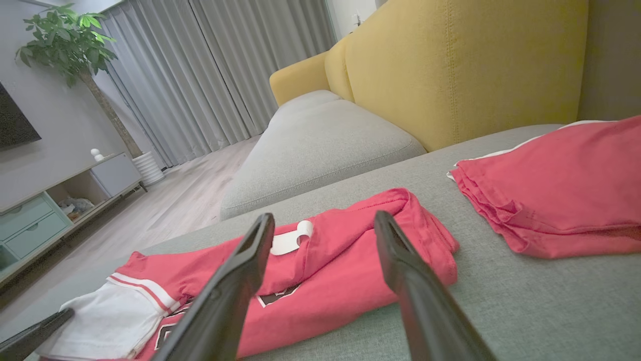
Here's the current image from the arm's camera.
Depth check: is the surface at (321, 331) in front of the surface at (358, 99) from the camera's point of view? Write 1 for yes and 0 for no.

1

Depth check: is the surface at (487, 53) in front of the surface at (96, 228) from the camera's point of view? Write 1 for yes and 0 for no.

1

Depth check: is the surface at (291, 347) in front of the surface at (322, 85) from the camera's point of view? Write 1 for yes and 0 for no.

1

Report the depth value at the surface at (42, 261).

The depth at the surface at (42, 261) is 6.2 feet.

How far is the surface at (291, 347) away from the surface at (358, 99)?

distance from the surface at (291, 347) to the surface at (358, 99) is roughly 4.5 feet

